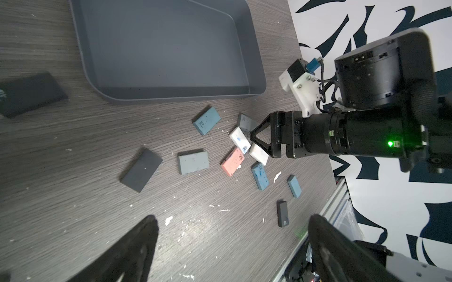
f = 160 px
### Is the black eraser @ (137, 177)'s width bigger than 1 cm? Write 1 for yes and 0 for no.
1

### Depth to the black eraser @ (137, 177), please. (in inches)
About 7.3 in

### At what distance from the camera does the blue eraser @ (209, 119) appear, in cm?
About 26.1 cm

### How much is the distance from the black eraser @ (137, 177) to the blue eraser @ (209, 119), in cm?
About 12.9 cm

